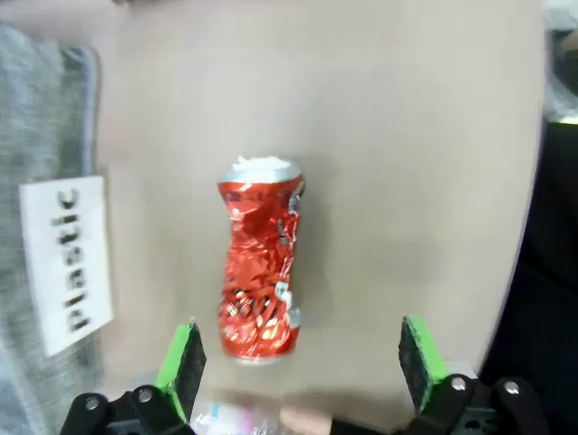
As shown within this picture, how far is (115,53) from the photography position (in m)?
0.219

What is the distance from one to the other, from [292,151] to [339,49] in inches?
3.00

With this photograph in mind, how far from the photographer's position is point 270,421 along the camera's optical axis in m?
0.285

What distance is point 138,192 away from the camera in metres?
0.241

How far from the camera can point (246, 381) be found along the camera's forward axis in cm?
27.5

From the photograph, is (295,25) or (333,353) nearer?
(295,25)

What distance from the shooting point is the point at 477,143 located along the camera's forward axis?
24.0 cm

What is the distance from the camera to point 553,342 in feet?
0.790

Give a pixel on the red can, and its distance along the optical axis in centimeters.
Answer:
(258, 287), 21.6 centimeters

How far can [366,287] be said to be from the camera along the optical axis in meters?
0.261

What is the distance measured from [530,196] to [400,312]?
5.64 inches

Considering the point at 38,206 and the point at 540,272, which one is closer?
the point at 38,206

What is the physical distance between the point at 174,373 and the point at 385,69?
218mm

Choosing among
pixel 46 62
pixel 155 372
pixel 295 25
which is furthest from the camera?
pixel 155 372

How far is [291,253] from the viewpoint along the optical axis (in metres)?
0.222

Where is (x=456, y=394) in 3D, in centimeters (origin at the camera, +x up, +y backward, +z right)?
(-5.3, -9.4, 5.1)

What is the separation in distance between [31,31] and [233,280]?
9.88 inches

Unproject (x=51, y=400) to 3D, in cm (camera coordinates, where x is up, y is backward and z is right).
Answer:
(-11.9, -18.4, -15.8)
